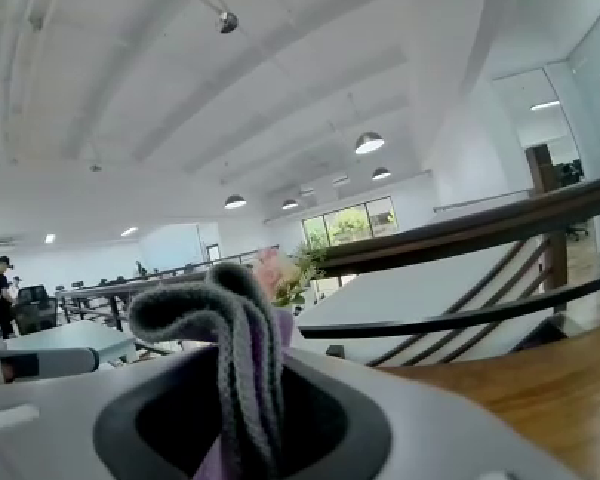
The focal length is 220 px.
Farther one, pixel (94, 396) or pixel (107, 98)? -> pixel (107, 98)
In this picture, how far from the camera is pixel (116, 52) (feet)? No need to be exact. -> 6
Report the depth value at pixel (71, 145). Give it in feet. No need to be exact. -> 10
Quick one: depth of pixel (225, 141) (feet)? No need to be exact. -> 17
From pixel (234, 322), how far is pixel (107, 98) (feet)? No need to be exact. -> 15
Distance from pixel (71, 145) to pixel (225, 141) (feet)? No need to be exact. -> 12
Quick check: how far is pixel (116, 52) from pixel (308, 377) (feet)? No need to be exact. -> 13
